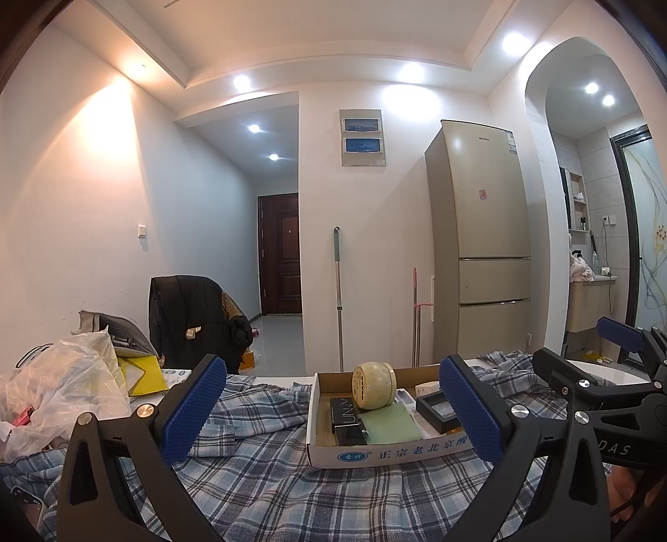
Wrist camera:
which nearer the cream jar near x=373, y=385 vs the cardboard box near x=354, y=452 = the cardboard box
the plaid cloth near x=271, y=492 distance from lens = 0.18 metres
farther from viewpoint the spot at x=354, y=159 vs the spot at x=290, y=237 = the spot at x=290, y=237
